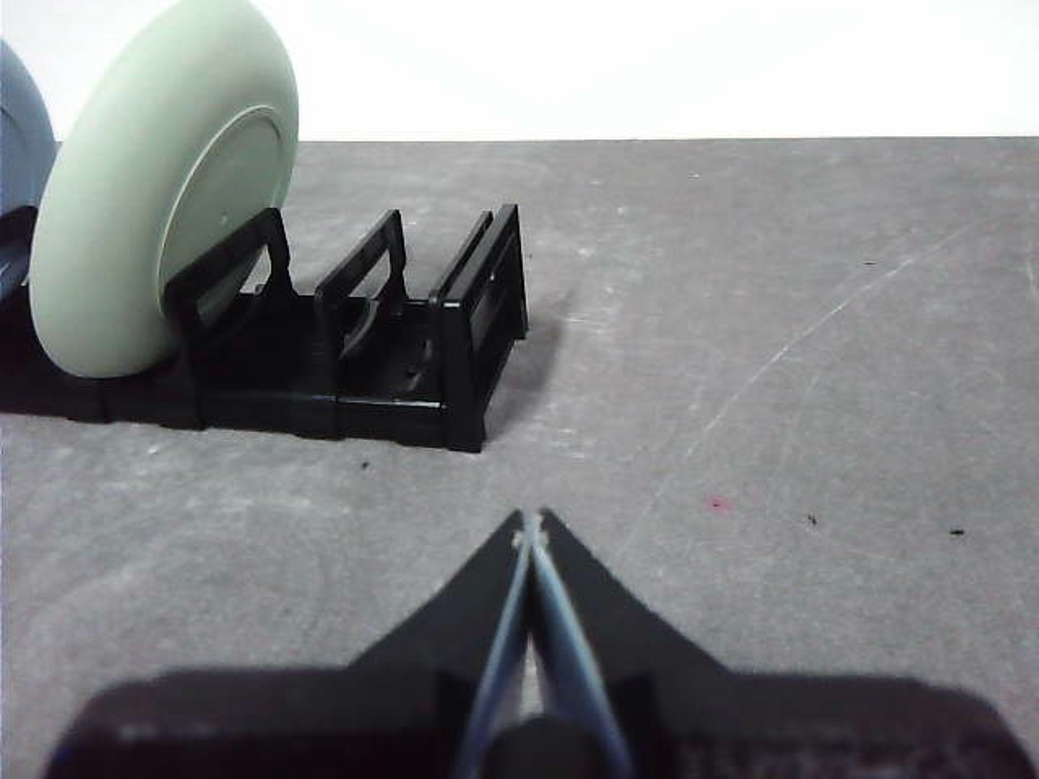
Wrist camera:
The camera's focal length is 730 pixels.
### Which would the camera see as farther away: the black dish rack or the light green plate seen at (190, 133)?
The black dish rack.

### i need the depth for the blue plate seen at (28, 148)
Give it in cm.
Around 43.3cm.

